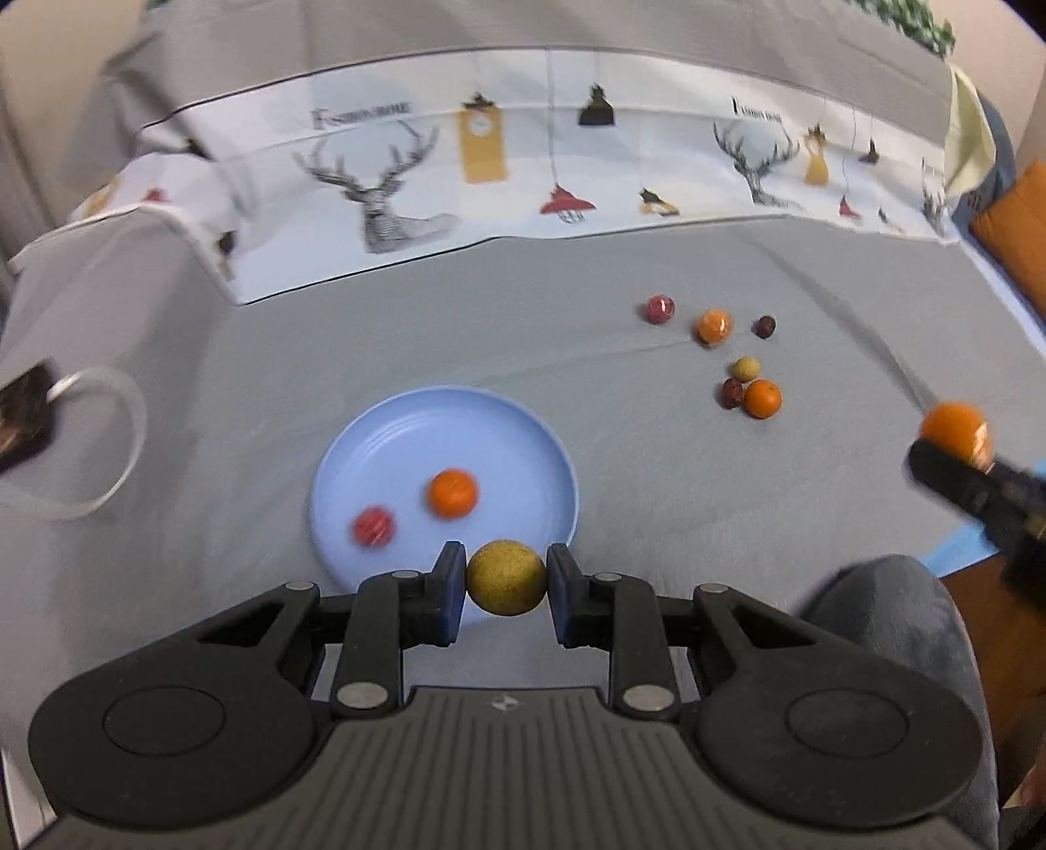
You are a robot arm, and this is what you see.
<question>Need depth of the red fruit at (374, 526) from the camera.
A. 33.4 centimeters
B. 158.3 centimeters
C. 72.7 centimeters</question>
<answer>A</answer>
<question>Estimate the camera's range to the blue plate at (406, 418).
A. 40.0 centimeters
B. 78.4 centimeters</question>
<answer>A</answer>
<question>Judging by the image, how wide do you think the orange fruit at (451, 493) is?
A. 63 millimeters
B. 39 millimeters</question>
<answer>B</answer>
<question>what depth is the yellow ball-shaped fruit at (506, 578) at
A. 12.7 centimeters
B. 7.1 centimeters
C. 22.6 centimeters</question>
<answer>A</answer>
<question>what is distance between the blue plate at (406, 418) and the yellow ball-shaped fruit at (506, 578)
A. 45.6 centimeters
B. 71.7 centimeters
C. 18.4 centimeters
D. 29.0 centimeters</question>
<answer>D</answer>
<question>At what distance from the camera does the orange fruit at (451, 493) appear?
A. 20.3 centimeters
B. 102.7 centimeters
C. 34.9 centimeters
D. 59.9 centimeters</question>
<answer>C</answer>
